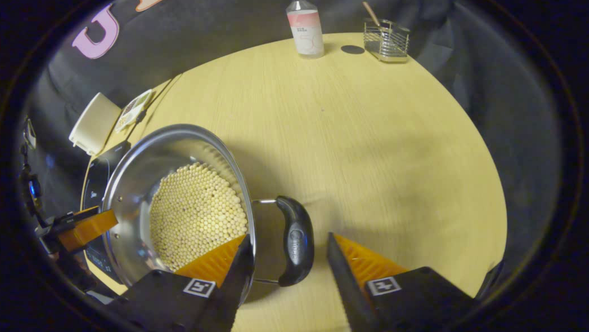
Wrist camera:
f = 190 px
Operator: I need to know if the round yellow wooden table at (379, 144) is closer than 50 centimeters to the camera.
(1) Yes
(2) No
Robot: (1)
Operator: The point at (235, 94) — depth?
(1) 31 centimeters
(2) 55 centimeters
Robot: (1)
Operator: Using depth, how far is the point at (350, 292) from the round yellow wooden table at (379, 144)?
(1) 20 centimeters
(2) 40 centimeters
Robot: (1)
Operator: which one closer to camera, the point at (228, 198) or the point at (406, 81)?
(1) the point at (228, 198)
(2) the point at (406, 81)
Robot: (1)
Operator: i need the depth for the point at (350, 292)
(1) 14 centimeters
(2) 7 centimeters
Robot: (2)
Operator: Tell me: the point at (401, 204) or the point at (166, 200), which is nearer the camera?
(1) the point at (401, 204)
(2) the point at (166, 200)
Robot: (1)
